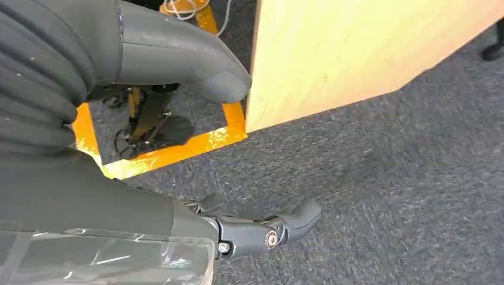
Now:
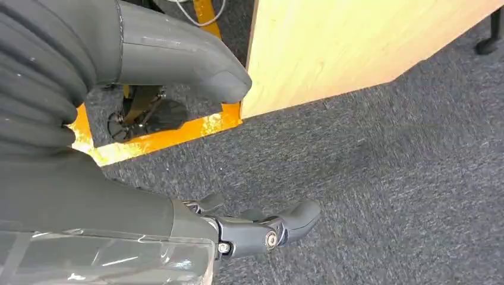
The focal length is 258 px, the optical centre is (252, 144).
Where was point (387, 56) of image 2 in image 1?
[391, 67]
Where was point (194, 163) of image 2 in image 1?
[200, 178]
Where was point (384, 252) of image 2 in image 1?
[396, 266]
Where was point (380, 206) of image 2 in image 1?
[390, 218]
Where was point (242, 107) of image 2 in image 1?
[246, 121]
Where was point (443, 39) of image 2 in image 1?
[447, 48]
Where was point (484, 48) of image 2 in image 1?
[490, 54]
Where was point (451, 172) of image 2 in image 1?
[462, 181]
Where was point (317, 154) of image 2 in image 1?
[324, 166]
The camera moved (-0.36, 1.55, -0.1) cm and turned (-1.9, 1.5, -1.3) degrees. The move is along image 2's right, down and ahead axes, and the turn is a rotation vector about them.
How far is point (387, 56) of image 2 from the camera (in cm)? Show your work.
Match in image 1: (391, 67)
Lens distortion: small
Corrected for the turn = (391, 67) rotated by (1.9, -1.5, 1.3) degrees = (386, 62)
Shift in y = 62 - 56 = 6 px, too small to triangulate
Depth by eye ≈ 64.8 cm
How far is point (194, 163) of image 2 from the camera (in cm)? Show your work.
Match in image 1: (200, 178)
Lens distortion: small
Corrected for the turn = (200, 178) rotated by (1.9, -1.5, 1.3) degrees = (192, 168)
Shift in y = 168 - 163 = 5 px, too small to triangulate
Depth by eye ≈ 75.5 cm
